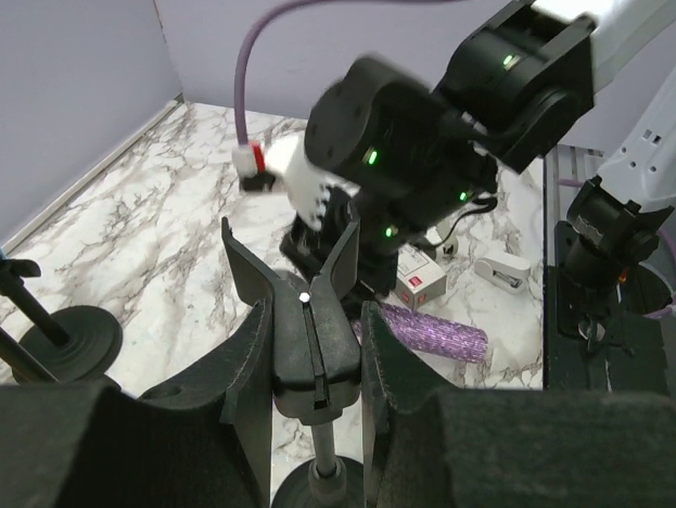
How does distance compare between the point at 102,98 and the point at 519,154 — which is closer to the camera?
the point at 519,154

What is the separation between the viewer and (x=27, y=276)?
386 millimetres

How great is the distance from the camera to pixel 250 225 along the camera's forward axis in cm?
62.5

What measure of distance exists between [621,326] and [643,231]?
0.407ft

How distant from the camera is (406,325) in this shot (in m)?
0.456

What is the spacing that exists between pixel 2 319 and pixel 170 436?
2.015 feet

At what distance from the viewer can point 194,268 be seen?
1.868ft

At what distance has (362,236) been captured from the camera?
0.317 metres

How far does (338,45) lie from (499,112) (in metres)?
0.573

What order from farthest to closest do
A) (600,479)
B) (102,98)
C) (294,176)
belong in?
(102,98), (294,176), (600,479)

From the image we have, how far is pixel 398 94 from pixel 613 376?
40.9 cm

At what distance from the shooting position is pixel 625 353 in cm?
47.1

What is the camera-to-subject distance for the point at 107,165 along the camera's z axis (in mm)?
736

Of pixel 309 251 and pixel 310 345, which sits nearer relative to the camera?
pixel 310 345

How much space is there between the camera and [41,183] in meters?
0.654

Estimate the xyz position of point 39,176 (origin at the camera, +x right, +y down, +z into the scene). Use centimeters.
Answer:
(-45.8, -11.9, 64.9)

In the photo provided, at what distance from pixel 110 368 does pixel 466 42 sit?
0.471 meters

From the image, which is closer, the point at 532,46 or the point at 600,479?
the point at 600,479

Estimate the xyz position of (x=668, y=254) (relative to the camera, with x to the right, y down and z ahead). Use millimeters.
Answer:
(455, 1, 575)

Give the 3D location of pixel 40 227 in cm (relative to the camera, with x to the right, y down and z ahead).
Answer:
(-44.3, -4.0, 63.0)

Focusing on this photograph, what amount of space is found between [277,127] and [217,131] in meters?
0.112

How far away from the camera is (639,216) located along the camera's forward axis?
41.5 centimetres

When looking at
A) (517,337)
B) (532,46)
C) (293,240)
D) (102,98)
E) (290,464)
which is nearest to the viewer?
(532,46)
